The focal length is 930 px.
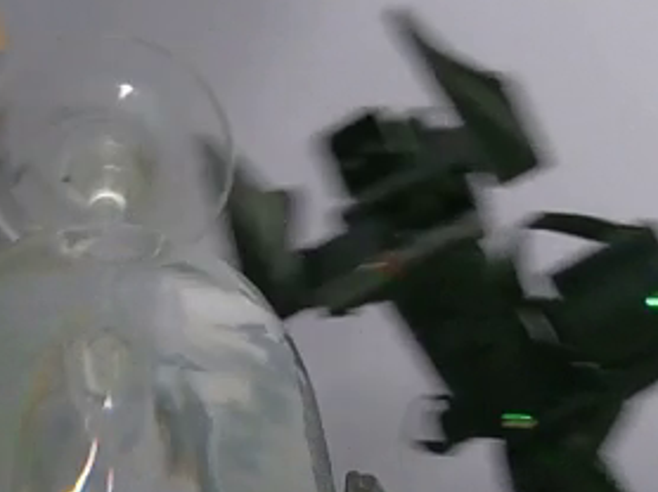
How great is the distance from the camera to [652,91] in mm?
792

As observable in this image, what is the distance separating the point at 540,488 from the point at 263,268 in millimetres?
175

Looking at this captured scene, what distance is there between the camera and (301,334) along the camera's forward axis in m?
0.833

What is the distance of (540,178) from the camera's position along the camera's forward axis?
2.671 feet

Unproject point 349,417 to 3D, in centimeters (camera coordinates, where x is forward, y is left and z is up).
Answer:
(82.3, -1.8, -15.5)

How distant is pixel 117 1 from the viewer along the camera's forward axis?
88.0cm

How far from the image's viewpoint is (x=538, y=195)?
32.14 inches

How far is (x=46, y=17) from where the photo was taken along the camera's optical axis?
0.900 m

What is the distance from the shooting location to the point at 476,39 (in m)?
0.818

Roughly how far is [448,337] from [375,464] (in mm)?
428

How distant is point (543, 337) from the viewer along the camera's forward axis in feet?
1.407

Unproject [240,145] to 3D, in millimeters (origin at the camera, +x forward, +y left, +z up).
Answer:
(854, 80, 88)

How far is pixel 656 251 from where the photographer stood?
1.361 feet

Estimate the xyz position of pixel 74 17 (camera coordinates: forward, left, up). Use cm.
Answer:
(89.2, 23.6, 20.8)
